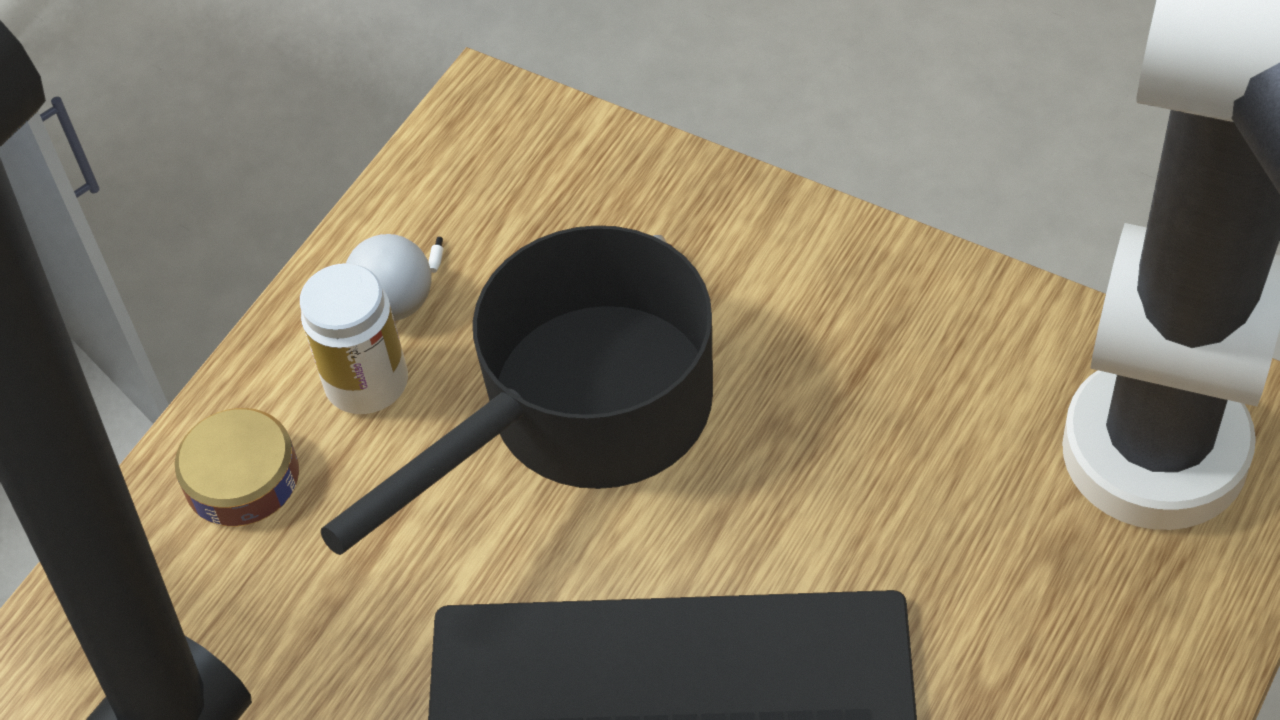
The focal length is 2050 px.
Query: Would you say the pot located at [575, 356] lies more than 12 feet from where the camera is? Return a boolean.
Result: False
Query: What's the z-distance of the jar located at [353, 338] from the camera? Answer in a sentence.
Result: The jar located at [353, 338] appears at a camera distance of 4.8 feet.
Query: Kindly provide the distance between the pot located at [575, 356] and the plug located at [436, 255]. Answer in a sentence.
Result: The plug located at [436, 255] lies at a distance from the pot located at [575, 356] of about 0.5 feet.
